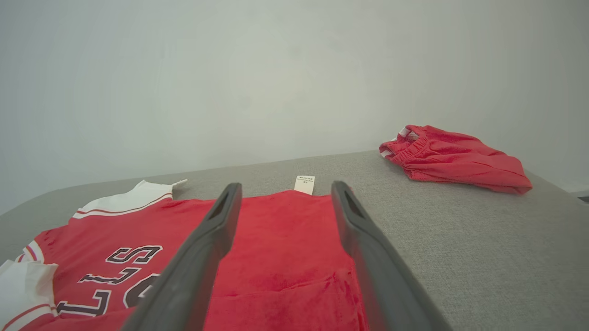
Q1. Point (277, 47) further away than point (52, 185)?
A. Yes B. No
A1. B

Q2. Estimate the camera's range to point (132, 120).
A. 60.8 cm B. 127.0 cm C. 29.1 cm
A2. A

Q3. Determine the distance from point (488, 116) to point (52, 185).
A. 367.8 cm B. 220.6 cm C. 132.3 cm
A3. C

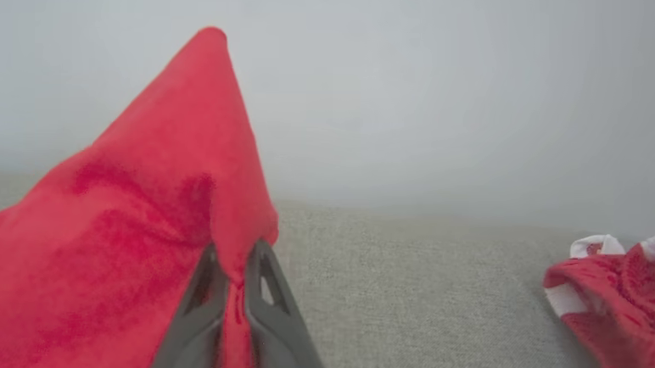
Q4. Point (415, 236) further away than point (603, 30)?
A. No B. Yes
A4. A

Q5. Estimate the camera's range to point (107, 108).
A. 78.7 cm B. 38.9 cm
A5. B

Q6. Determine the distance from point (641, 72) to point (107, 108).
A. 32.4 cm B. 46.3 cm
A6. B

